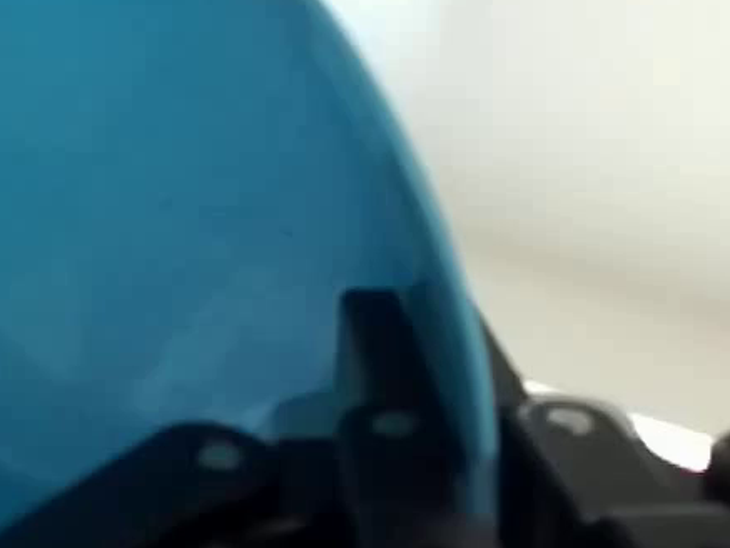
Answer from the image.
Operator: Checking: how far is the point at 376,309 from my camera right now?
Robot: 158 millimetres
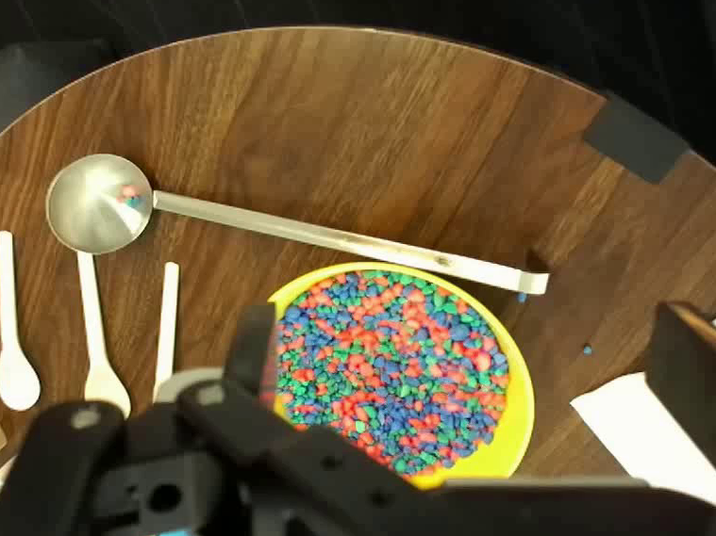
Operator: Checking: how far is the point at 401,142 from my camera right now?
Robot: 415 millimetres
